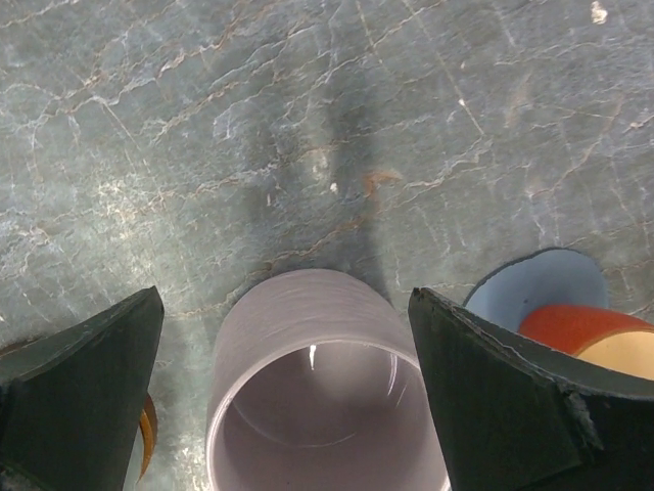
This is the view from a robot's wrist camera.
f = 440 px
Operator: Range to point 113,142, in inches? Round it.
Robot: 8
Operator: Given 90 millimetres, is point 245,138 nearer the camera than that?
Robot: no
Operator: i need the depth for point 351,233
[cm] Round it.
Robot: 23
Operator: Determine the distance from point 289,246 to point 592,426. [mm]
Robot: 175
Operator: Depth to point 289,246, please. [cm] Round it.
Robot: 23
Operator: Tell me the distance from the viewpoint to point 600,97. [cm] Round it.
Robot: 22
